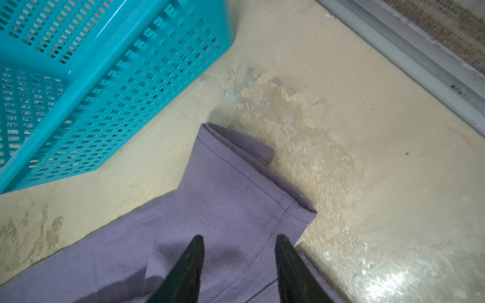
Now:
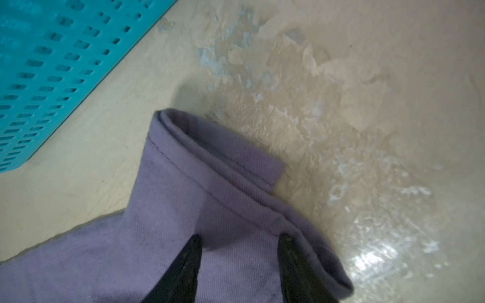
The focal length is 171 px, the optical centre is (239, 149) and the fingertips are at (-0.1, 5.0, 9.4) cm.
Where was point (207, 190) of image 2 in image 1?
[231, 164]
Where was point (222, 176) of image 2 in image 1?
[239, 158]
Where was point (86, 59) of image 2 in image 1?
[156, 96]
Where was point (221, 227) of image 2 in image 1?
[239, 186]
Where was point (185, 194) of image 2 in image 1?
[218, 167]
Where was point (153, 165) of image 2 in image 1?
[199, 153]
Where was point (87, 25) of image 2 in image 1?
[160, 77]
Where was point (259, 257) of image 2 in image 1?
[261, 210]
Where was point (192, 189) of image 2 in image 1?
[222, 164]
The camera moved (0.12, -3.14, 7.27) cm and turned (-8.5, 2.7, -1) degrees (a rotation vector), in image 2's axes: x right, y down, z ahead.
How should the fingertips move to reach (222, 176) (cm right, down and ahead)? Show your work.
Same point in image 1: (239, 158)
Lens distortion: small
Without the rotation = (239, 158) rotated by (8.5, -2.7, 1) degrees = (231, 132)
Parallax in y = 132 − 176 = -44 px
Pixels from centre = 132 − 149 = -17 px
Depth = (focal length × move down − pixels from centre × move ahead) / parallax = (171 × (-3.14) − (-17) × 7.27) / (-44) = (-536.94 − (-123.59)) / (-44) = -413.35 / (-44) = 9.4 cm
Right of the camera = (x − centre x) × depth / focal length = (222 − 239) × 9.4 / 171 = -0.9 cm
Down from the camera = (y − centre y) × depth / focal length = (176 − 149) × 9.4 / 171 = 1.5 cm
From the fingertips = (right, down, depth) − fingertips = (-0.9, 1.5, 9.4) − (-0.1, 5.0, 9.4) = (-0.8, -3.5, 0.0) cm
Between the fingers? no
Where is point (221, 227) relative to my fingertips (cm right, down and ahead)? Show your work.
Same point in image 1: (239, 186)
Lens distortion: small
Without the rotation = (239, 186) rotated by (8.5, -2.7, 1) degrees = (231, 160)
Parallax in y = 160 − 227 = -67 px
Pixels from centre = 160 − 149 = 11 px
Depth = (focal length × move down − pixels from centre × move ahead) / parallax = (171 × (-3.14) − 11 × 7.27) / (-67) = (-536.94 − 79.97) / (-67) = -616.91 / (-67) = 9.2 cm
Right of the camera ≈ -1.0 cm
Down from the camera ≈ 3.9 cm
From the fingertips = (right, down, depth) − fingertips = (-1.0, 3.9, 9.2) − (-0.1, 5.0, 9.4) = (-0.9, -1.1, -0.2) cm
Between the fingers? maybe
